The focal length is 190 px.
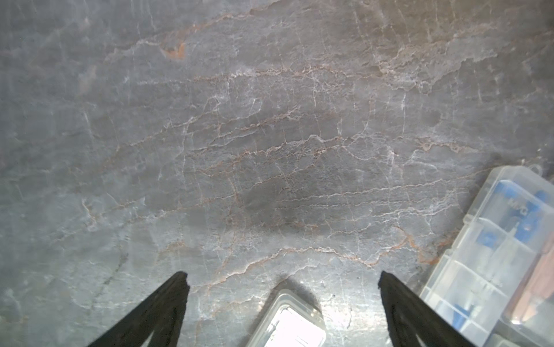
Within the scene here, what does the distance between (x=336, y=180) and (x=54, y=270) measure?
0.229m

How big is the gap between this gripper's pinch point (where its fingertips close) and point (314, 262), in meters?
0.063

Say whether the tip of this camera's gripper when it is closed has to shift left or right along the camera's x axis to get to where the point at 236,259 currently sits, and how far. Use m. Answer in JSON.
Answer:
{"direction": "left", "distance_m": 0.036}

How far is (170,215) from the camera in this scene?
0.498 feet

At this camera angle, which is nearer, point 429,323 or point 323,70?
point 429,323

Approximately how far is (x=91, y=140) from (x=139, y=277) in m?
0.108

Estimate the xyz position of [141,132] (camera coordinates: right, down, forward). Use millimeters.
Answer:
(-111, -29, 153)

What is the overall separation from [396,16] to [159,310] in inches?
9.26

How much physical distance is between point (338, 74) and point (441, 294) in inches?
6.73

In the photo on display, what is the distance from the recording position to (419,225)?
15.1 cm

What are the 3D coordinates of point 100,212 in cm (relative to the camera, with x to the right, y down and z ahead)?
(-14.2, 3.0, 15.1)

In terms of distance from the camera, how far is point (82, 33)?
15.5cm

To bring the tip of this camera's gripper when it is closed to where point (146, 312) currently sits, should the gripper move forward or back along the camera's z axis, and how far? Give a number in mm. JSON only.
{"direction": "back", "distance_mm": 23}

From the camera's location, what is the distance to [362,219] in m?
0.151

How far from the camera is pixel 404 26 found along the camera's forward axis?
0.156 m

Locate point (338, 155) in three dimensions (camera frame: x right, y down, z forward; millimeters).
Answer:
(45, -12, 153)

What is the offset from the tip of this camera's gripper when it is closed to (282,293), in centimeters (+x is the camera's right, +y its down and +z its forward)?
(0.0, 3.8, 5.4)

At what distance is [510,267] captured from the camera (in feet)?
0.439

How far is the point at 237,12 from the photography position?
0.156 meters

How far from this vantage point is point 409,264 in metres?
0.150

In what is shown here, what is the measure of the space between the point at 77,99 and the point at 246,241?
171 millimetres

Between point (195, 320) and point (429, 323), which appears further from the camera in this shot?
point (195, 320)

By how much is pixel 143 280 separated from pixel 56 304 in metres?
0.069

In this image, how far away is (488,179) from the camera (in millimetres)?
149

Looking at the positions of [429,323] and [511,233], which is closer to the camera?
[429,323]
